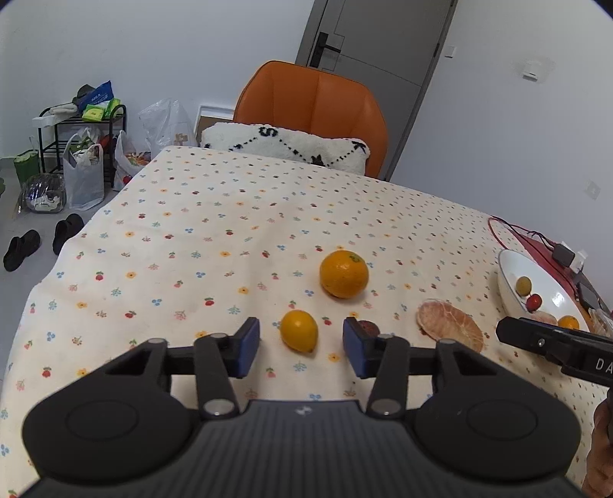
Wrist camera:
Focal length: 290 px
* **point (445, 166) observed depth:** 1.43 m.
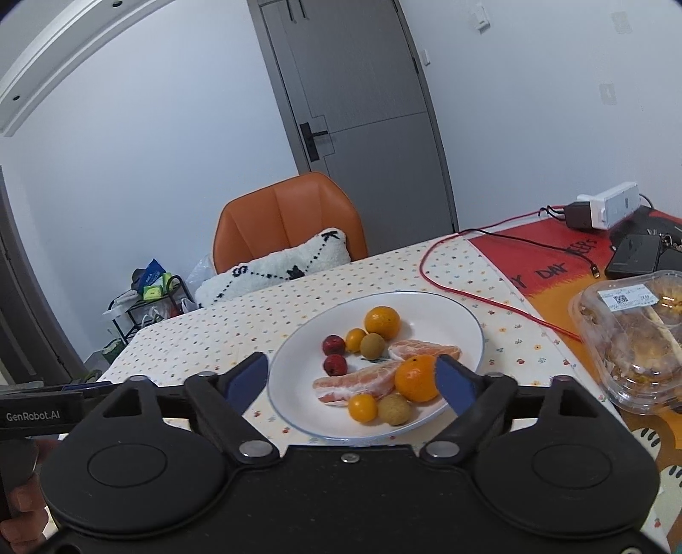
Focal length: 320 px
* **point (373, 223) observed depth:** 1.97 m.
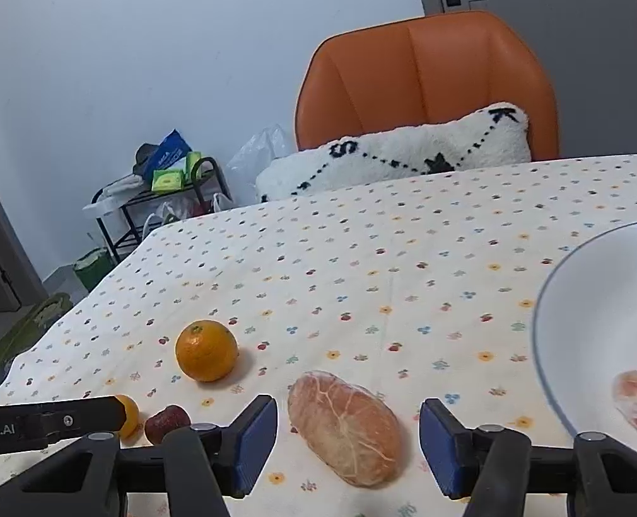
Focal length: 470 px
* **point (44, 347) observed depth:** 0.39 m.
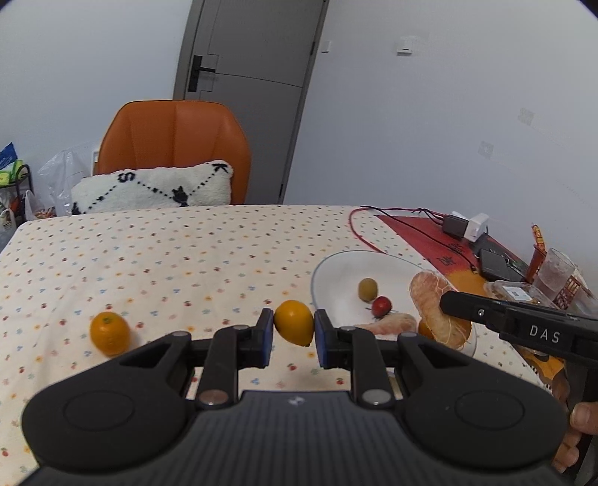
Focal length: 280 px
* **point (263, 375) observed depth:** 0.22 m.
